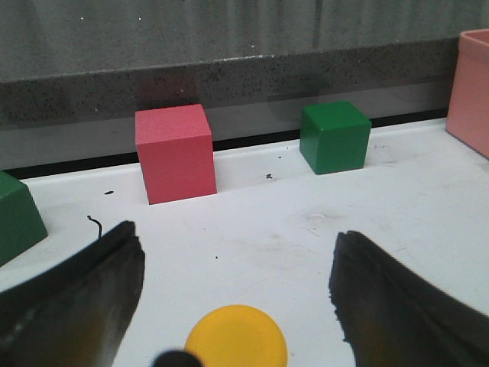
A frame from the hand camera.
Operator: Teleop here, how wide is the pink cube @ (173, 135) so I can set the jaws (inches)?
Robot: Close to 2.3 in.
